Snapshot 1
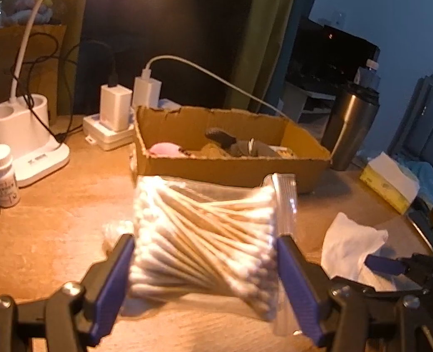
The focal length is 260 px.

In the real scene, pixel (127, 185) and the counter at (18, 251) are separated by 15.3 cm, point to point.
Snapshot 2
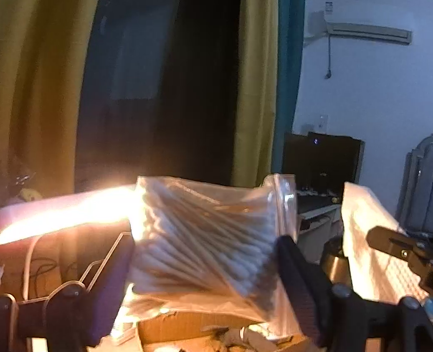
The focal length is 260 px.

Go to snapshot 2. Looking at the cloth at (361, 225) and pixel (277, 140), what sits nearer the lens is the cloth at (361, 225).
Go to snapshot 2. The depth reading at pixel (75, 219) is 18.2 cm.
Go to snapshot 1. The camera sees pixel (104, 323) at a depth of 6.8 cm.
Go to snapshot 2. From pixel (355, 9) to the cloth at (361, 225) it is 236.3 cm.
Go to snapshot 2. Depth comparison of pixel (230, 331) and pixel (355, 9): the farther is pixel (355, 9).
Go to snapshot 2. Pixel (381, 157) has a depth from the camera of 177.2 cm.
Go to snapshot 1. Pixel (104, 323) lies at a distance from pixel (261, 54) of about 100.5 cm.
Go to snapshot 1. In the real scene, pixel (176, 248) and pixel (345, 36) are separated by 197.5 cm, point to point.
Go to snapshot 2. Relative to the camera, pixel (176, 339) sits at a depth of 36.4 cm.
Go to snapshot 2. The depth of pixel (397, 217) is 170.9 cm.
